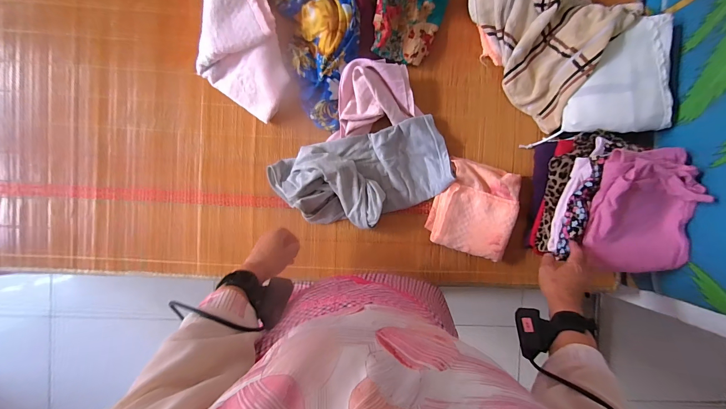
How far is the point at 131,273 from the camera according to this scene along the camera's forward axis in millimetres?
698

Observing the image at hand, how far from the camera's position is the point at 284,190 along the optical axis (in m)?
0.670

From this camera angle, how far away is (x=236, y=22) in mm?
642

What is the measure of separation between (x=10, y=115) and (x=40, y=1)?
0.257 m

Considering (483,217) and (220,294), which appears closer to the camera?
(220,294)

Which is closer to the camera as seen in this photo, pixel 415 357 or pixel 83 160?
pixel 415 357

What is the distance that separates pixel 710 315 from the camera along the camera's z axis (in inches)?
25.22

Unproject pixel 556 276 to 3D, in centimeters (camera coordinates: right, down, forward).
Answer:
(31.8, 11.8, 53.0)

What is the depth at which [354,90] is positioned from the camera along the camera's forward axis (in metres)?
0.666

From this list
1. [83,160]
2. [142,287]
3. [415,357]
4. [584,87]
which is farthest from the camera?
[142,287]

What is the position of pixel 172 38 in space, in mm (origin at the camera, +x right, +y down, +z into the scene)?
(-413, -360, 699)

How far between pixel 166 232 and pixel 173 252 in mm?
46

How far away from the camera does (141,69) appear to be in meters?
0.702

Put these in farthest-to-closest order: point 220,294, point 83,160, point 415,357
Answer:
point 83,160
point 220,294
point 415,357

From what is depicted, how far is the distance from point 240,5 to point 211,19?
0.211 ft

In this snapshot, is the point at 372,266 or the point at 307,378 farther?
the point at 372,266

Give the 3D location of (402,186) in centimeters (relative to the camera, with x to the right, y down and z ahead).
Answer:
(8.4, -3.9, 69.5)

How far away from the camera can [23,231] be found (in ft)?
2.286

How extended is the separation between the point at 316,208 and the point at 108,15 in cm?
60.8

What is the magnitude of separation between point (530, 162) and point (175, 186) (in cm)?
78.4

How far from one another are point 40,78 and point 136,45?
219mm

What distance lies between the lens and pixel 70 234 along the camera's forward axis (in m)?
0.695

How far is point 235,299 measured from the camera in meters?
0.397
